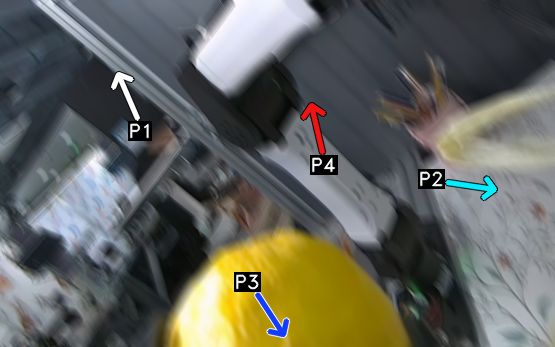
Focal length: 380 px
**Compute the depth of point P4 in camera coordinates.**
80.1 centimeters

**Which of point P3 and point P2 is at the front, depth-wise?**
point P3

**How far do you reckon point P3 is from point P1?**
90.7 centimeters

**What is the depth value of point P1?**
86.7 centimeters

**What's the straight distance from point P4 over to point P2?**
37.4 centimeters

